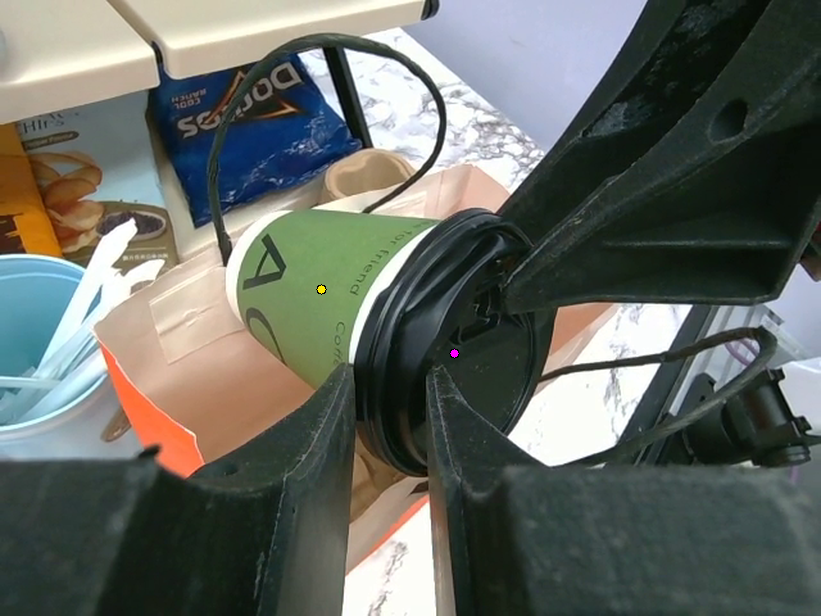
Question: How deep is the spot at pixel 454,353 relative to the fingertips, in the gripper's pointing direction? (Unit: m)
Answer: 0.007 meters

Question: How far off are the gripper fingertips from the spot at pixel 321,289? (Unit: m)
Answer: 0.037 meters

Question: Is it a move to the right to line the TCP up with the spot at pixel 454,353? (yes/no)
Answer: yes

